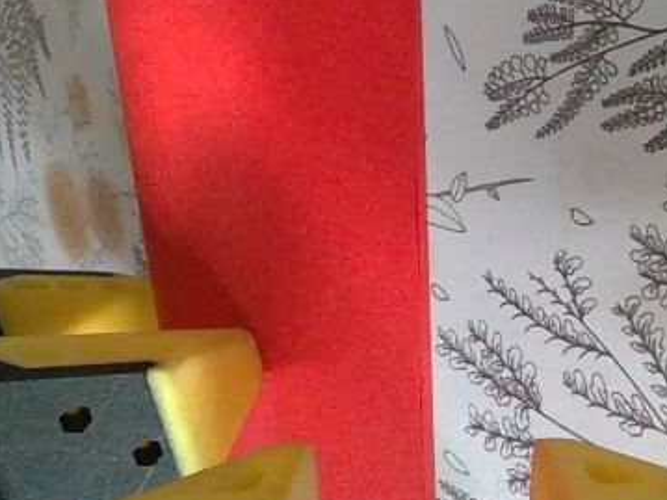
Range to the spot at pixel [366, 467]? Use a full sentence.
Along the camera's viewing axis, the spot at pixel [366, 467] is 6.8 in out.
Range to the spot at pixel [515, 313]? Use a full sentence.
Along the camera's viewing axis, the spot at pixel [515, 313] is 5.0 in out.
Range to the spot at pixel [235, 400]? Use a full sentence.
Along the camera's viewing axis, the spot at pixel [235, 400] is 7.0 in out.
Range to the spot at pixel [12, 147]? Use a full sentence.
Along the camera's viewing axis, the spot at pixel [12, 147] is 13.3 in out.
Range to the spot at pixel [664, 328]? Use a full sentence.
Along the camera's viewing axis, the spot at pixel [664, 328] is 4.1 in out.
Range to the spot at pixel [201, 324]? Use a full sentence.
Along the camera's viewing axis, the spot at pixel [201, 324] is 7.8 in out.
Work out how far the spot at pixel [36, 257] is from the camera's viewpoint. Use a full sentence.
The distance between the lens and the spot at pixel [36, 257] is 13.8 in.
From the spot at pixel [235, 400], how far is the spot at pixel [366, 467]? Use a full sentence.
The actual distance between the spot at pixel [235, 400] and the spot at pixel [366, 467] is close to 1.4 in.
